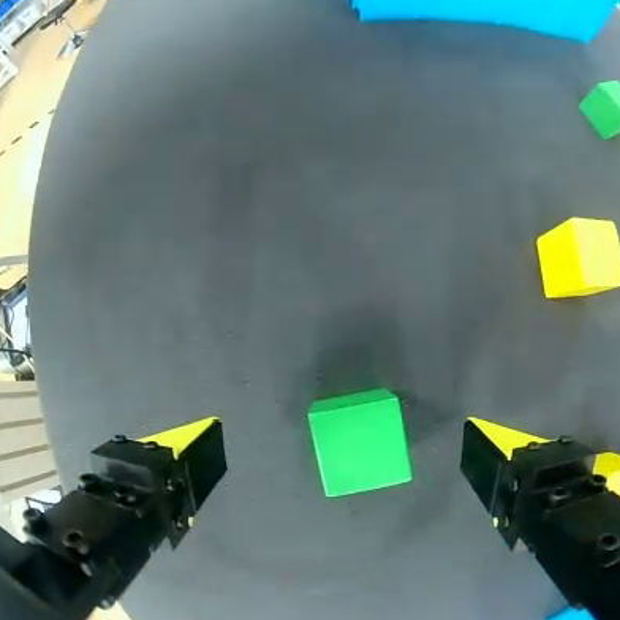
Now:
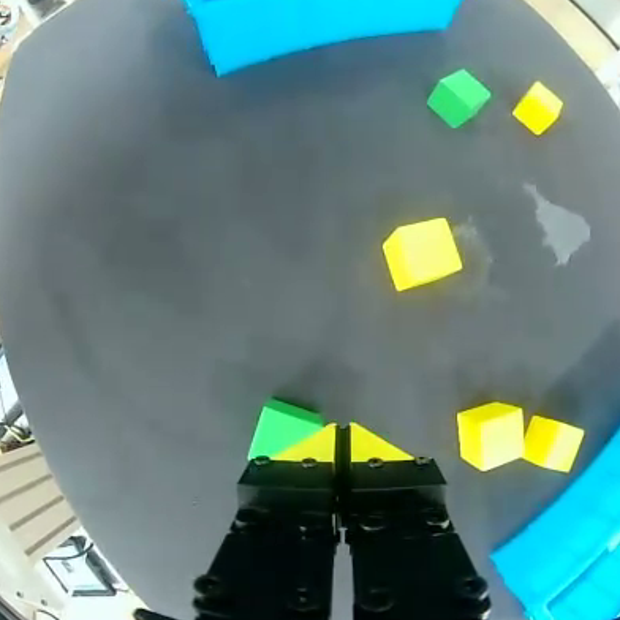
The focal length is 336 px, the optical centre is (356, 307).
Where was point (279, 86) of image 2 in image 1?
[427, 47]
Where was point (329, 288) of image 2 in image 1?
[467, 273]
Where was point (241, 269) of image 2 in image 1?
[361, 223]
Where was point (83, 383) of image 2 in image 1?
[112, 318]
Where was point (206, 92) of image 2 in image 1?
[345, 37]
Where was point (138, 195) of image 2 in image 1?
[244, 115]
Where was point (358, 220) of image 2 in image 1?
[508, 204]
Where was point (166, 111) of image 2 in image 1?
[294, 42]
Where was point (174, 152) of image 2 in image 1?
[298, 81]
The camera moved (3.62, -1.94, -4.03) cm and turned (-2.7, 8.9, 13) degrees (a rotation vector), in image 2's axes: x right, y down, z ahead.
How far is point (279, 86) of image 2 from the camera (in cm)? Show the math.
Same point in image 1: (427, 47)
Lens distortion: too large to triangulate
Depth ≈ 19.7 cm
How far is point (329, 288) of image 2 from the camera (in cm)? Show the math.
Same point in image 1: (467, 273)
Lens distortion: small
With the camera's turn undone = (467, 273) rotated by (2.7, -8.9, -13) degrees = (401, 241)
Shift in x = 401 - 329 = 72 px
Pixels from centre = 401 - 356 = 45 px
Depth = (focal length · move right - pixels from centre · move ahead) / shift = (336 · 3.62 - 45 · (-4.03)) / 72 = (1216.32 - (-181.35)) / 72 = 1397.67 / 72 = 19.4 cm
